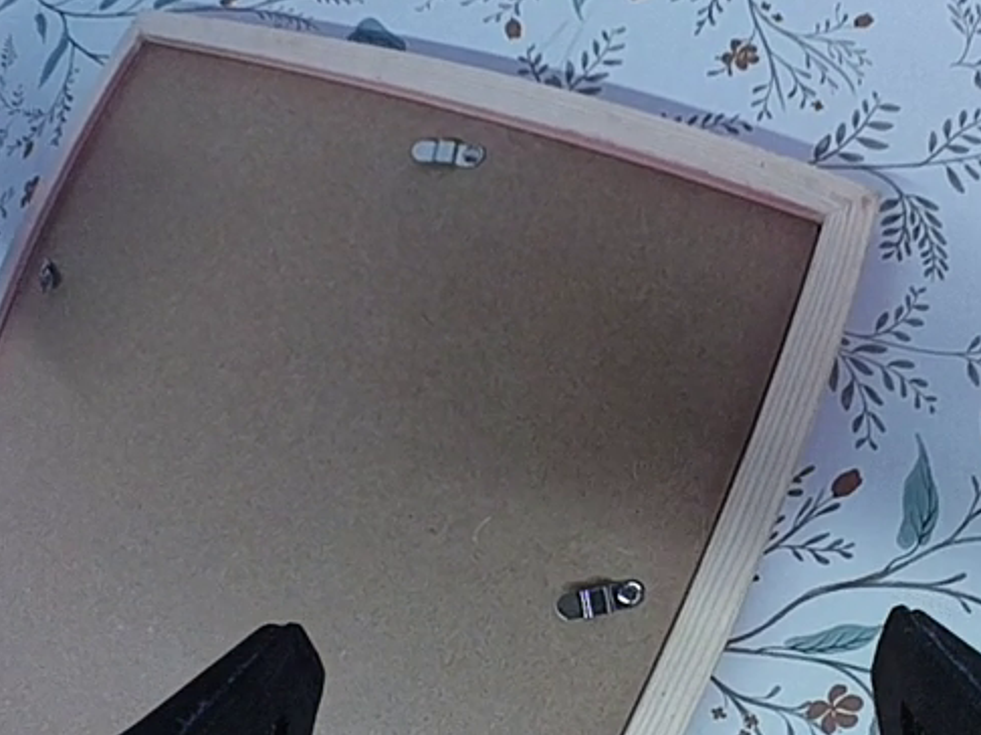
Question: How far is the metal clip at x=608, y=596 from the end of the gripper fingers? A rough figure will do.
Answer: 9 centimeters.

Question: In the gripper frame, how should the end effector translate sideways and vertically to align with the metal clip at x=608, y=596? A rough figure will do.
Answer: 1 centimeter right; 6 centimeters down.

